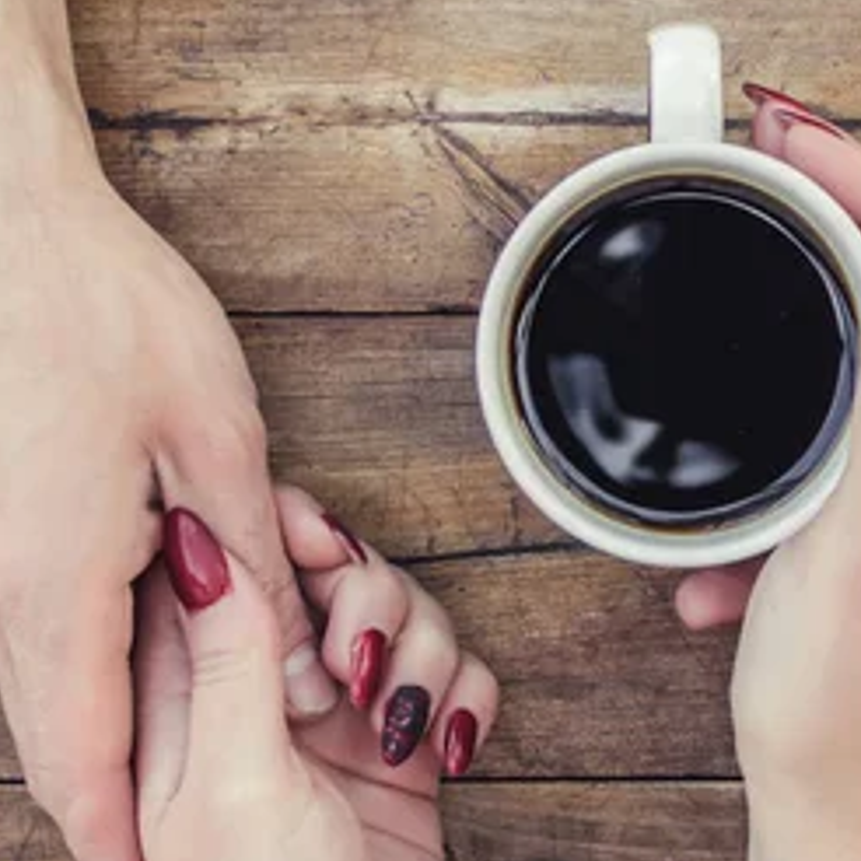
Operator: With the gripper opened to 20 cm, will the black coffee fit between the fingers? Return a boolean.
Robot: true
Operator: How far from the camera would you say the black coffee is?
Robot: approx. 49.7 cm
